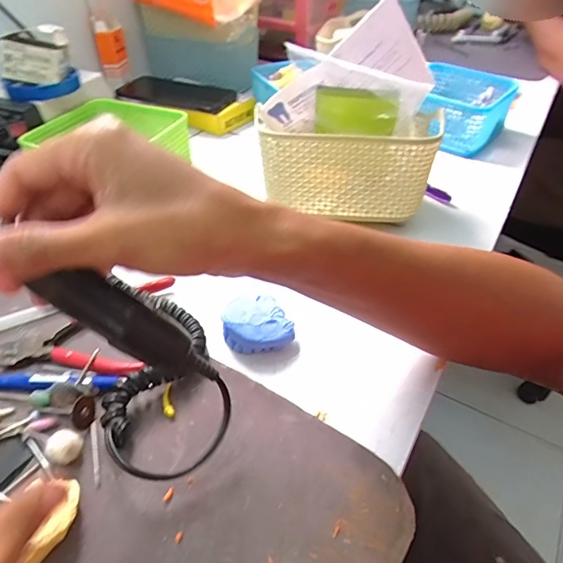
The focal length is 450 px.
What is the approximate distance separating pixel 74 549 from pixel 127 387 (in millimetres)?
87

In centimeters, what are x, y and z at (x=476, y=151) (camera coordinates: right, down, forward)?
(24.1, -16.1, 55.3)

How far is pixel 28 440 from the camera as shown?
0.27 metres

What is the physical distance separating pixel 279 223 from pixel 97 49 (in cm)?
56.1

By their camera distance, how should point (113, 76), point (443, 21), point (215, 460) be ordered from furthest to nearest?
point (443, 21) > point (113, 76) > point (215, 460)

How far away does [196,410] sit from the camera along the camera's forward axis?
289 mm

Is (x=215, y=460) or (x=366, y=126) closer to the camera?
(x=215, y=460)

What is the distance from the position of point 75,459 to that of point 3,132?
380 millimetres

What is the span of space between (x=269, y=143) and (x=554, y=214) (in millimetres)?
797

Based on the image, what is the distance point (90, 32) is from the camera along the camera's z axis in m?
0.61

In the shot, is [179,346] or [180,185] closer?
[180,185]

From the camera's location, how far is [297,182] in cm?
40.3

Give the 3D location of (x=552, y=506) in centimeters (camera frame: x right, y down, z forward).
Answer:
(54.3, 45.1, 89.4)

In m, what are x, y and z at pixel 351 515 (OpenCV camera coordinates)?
(0.038, 0.128, 0.244)

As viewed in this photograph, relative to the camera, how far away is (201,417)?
0.29m

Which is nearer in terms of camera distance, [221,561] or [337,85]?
[221,561]

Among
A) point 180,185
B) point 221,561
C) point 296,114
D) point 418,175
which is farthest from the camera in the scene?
point 296,114

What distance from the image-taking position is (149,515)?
24.1 centimetres

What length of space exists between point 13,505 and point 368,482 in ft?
0.58

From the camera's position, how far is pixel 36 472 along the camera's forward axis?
257 millimetres

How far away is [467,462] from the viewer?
962mm

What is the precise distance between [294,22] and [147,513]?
0.79 metres

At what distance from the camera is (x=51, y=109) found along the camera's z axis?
47.4cm
